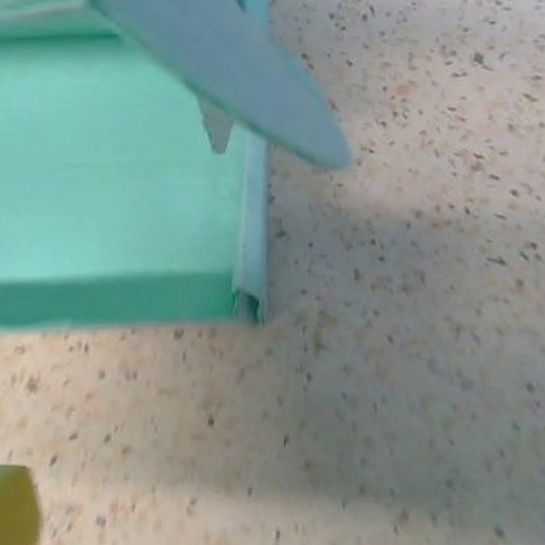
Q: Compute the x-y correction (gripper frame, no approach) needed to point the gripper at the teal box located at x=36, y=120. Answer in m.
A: Go 0.085 m left and 0.030 m up.
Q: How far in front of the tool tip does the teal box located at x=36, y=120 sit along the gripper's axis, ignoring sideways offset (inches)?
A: Around 5.2 in forward.
